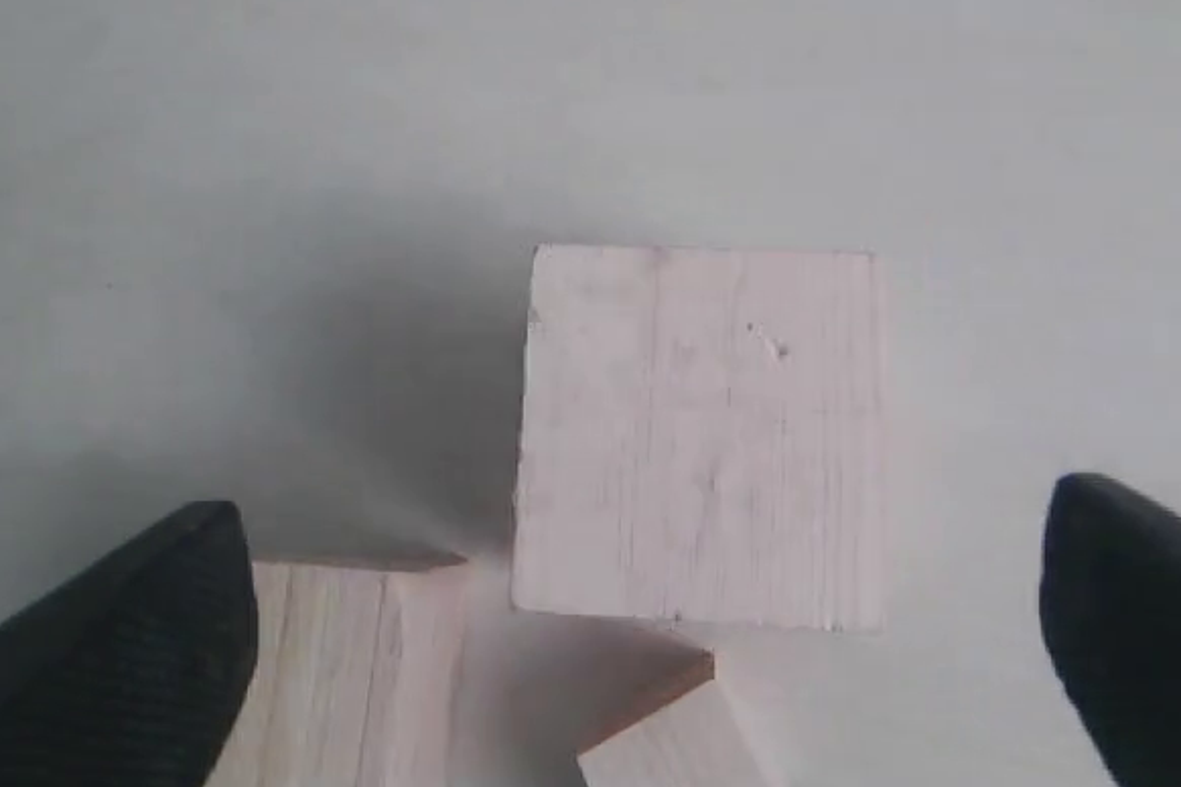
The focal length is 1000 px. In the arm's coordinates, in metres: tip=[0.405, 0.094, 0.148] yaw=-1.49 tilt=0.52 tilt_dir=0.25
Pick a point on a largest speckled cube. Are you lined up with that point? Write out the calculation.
Largest speckled cube: at (699, 435)
Spot straight below the gripper: (669, 512)
Offset right in the picture ≈ 0.006 m
Offset up in the picture ≈ 0.016 m
Picture right, in the arm's axes = (cos(yaw), sin(yaw)) = (cos(-1.49), sin(-1.49)) = (0.081, -0.997)
Picture up, in the arm's axes = (-sin(yaw), cos(yaw)) = (0.997, 0.081)
Move = offset right × picture right + offset up × picture up = 0.006 × (0.081, -0.997) + 0.016 × (0.997, 0.081) = (0.016, -0.005) m
Goal = tip + move = (0.405, 0.094) + (0.016, -0.005) = (0.421, 0.089) m
Distance to move = √(0.016² + (-0.005)²) = 0.017 m
Lined up (within 0.02 m)? 0.017 < 0.02, so yes
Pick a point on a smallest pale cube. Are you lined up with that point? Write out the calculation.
Smallest pale cube: at (684, 759)
Spot straight below the gripper: (669, 512)
Offset right in the picture ≈ 0.002 m
Offset up in the picture ≈ -0.061 m
Picture right, in the arm's axes = (cos(yaw), sin(yaw)) = (cos(-1.49), sin(-1.49)) = (0.081, -0.997)
Picture up, in the arm's axes = (-sin(yaw), cos(yaw)) = (0.997, 0.081)
Move = offset right × picture right + offset up × picture up = 0.002 × (0.081, -0.997) + (-0.061) × (0.997, 0.081) = (-0.061, -0.007) m
Goal = tip + move = (0.405, 0.094) + (-0.061, -0.007) = (0.344, 0.087) m
Distance to move = √((-0.061)² + (-0.007)²) = 0.061 m
Lined up (within 0.02 m)? 0.061 ≥ 0.02, so no
